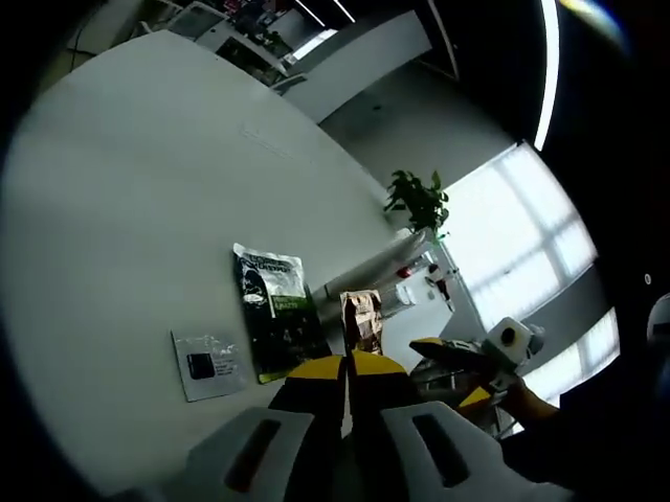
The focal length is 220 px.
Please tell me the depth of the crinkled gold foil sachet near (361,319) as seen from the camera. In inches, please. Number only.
5.2
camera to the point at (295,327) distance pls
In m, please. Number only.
0.257
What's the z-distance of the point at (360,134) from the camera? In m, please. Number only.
3.041
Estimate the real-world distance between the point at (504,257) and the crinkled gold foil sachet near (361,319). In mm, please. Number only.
2554
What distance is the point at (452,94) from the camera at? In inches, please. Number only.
92.7
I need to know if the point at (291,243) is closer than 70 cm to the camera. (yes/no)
Yes.
